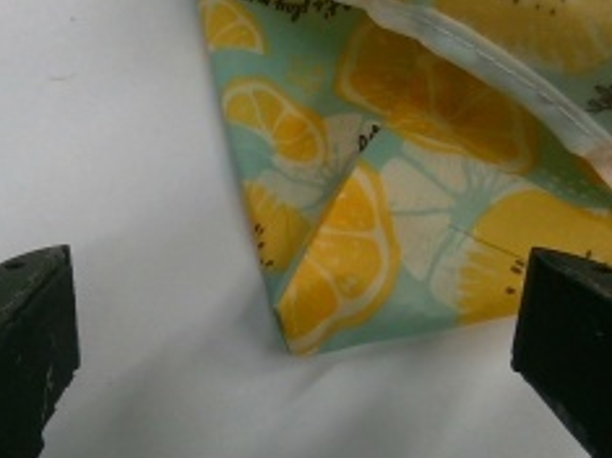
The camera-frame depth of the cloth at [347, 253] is 4 inches.
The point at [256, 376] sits 5 inches from the camera.
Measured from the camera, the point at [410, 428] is 5 inches away.
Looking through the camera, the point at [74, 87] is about 6 inches away.
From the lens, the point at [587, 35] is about 4 inches away.
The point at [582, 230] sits 5 inches from the camera.
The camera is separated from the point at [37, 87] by 6 inches.
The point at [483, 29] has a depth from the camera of 5 inches.
